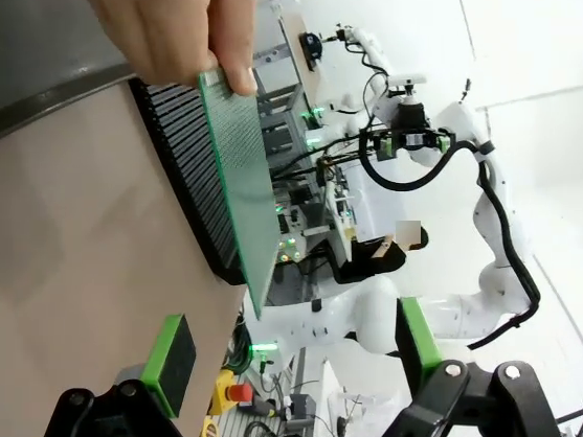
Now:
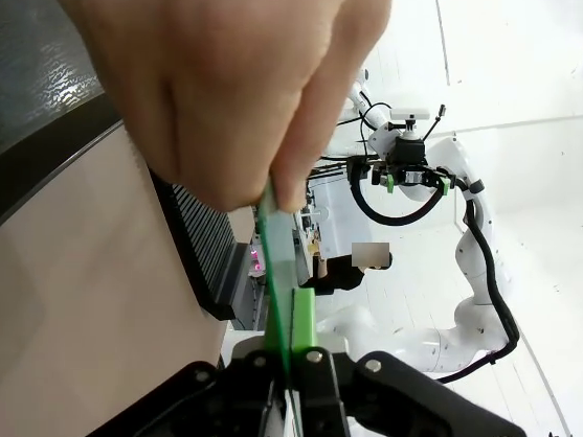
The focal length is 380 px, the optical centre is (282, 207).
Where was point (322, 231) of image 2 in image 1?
[357, 215]
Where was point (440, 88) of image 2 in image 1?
[466, 64]
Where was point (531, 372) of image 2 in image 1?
[574, 346]
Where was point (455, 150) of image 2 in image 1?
[461, 112]
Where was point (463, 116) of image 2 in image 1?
[492, 90]
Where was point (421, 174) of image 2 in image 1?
[421, 135]
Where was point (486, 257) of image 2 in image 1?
[500, 217]
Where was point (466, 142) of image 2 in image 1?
[496, 116]
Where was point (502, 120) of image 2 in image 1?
[531, 91]
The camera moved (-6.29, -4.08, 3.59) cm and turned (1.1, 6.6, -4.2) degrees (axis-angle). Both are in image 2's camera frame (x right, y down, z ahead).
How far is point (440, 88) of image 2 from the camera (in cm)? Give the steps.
In image 1: (466, 64)
Lens distortion: too large to triangulate
Estimated depth ≈ 387.0 cm
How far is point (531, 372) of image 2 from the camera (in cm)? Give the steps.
In image 1: (574, 346)
Lens distortion: too large to triangulate
Estimated depth ≈ 253.3 cm
